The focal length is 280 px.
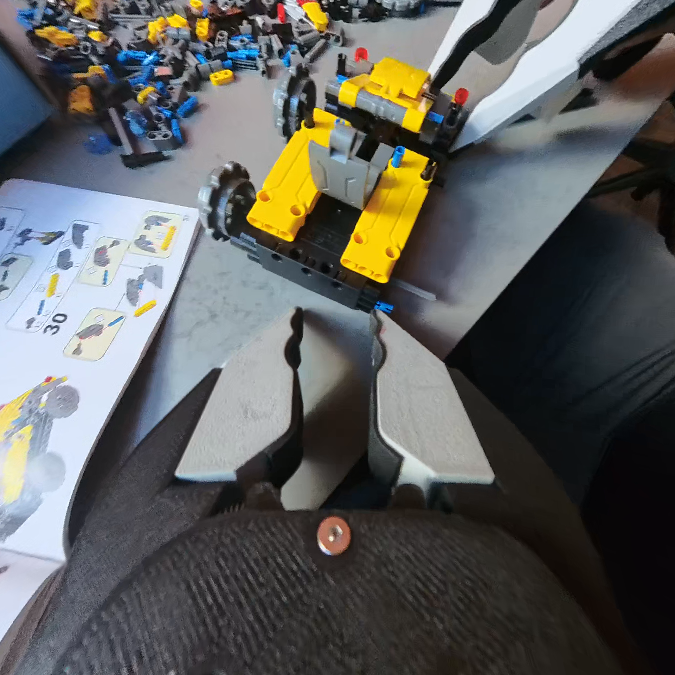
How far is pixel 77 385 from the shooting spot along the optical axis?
0.131m

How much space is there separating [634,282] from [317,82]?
0.322m

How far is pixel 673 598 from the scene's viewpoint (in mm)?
133

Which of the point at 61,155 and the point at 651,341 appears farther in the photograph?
the point at 651,341

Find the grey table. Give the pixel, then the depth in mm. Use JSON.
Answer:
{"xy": [226, 292], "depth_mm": 158}

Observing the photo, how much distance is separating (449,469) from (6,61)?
0.290m

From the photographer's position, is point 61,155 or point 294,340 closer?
point 294,340

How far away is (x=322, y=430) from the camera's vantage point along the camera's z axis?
0.138 m

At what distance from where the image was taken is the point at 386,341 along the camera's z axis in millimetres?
106

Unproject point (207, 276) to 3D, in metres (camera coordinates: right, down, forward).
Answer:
(-0.074, -0.035, 0.161)

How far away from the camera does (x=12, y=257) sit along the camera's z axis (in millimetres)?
160

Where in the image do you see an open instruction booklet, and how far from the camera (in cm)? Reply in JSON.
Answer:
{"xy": [72, 292], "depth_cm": 15.4}

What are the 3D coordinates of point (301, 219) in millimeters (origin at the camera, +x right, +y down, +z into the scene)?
(-17, -55, 132)

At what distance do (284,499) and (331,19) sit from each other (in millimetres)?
349

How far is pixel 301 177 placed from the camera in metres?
0.136

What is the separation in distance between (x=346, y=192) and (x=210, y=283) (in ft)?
0.299

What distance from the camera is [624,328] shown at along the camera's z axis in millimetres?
249

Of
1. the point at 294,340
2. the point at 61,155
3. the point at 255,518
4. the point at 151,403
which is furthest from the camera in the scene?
the point at 61,155

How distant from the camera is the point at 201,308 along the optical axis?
0.155 m
